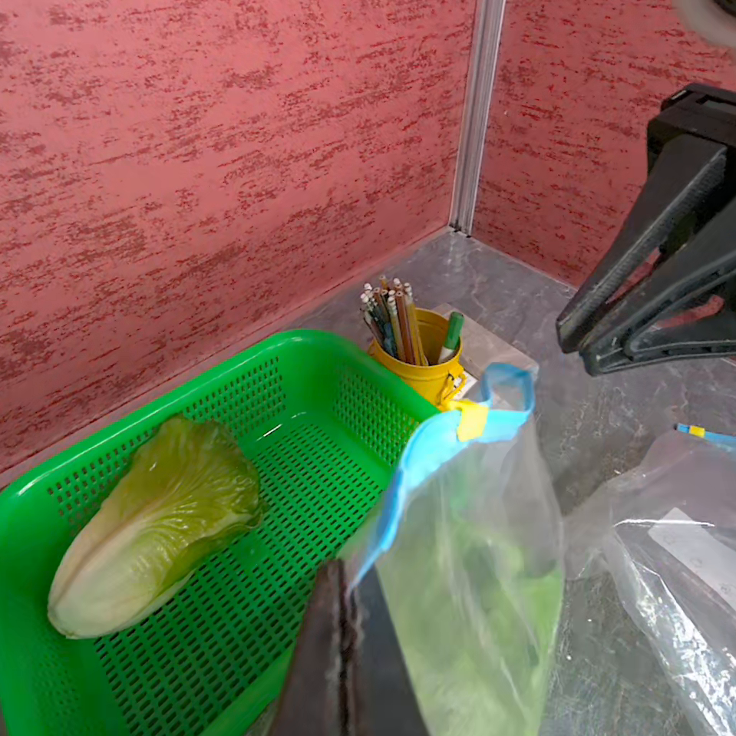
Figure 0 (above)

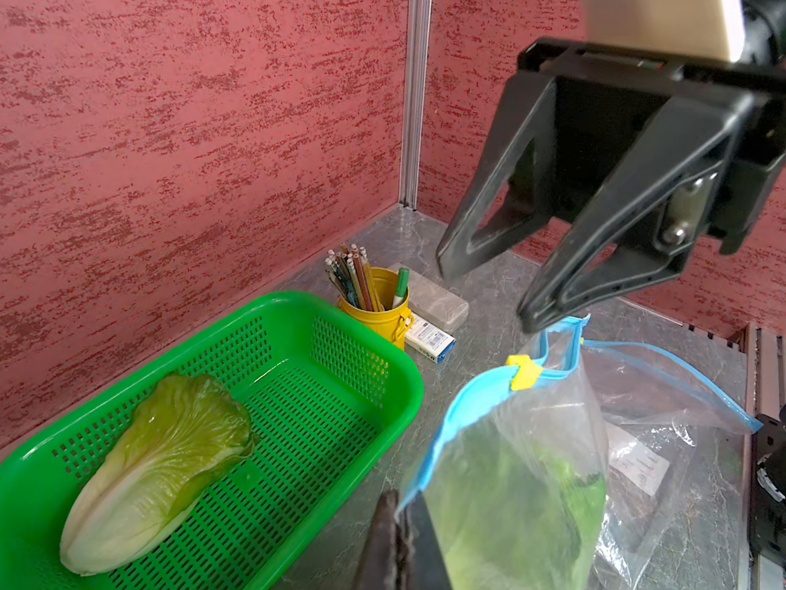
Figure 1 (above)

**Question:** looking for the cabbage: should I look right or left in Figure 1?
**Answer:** left

